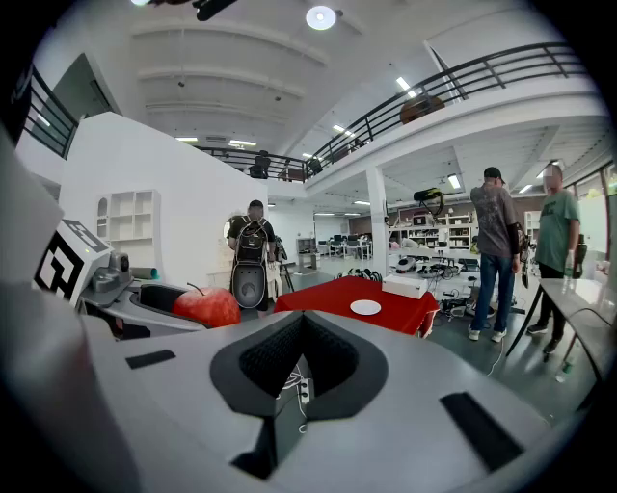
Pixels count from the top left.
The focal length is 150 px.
The small white plate at (364, 306) has a depth from the camera of 0.70m.
The apple at (206, 306) has a depth from the camera of 0.13m.
The spot at (417, 169) has a depth from the camera of 2.91m.
The spot at (296, 189) has a depth from the camera of 4.37m.
